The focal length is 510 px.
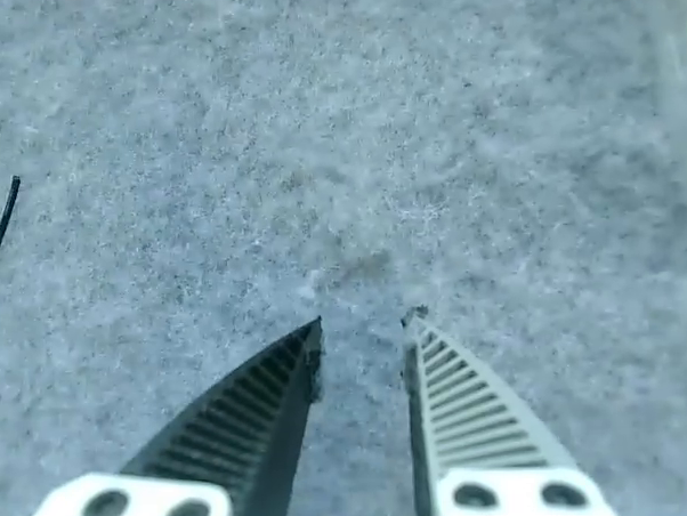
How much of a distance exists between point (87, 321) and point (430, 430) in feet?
0.439

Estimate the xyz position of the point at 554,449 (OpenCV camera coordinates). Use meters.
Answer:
(0.034, 0.031, 0.085)

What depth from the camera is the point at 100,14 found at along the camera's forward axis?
0.189 m

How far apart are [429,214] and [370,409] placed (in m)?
0.056

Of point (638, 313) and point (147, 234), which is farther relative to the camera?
point (147, 234)

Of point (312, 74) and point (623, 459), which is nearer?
point (623, 459)

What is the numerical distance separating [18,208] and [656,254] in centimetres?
20.8

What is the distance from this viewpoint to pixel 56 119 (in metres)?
0.191

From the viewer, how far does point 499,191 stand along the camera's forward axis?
0.445 ft

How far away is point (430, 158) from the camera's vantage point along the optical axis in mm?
143

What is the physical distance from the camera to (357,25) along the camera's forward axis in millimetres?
154

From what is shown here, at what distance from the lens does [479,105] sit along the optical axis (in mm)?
140

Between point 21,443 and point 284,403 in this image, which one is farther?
point 21,443

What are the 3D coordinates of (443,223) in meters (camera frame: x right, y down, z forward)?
(0.027, -0.009, 0.140)

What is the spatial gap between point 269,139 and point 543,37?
0.082 metres

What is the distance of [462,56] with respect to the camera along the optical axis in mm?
143

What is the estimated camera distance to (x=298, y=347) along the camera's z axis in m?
0.122

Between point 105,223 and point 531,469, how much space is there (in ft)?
0.507

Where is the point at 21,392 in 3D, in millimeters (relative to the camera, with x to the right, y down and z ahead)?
(-115, 48, 183)

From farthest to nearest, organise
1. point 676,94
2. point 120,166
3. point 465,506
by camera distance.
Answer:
point 120,166, point 676,94, point 465,506

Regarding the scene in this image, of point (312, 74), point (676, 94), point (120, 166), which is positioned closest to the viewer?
point (676, 94)

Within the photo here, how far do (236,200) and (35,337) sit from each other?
91 mm

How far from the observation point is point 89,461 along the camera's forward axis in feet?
0.556
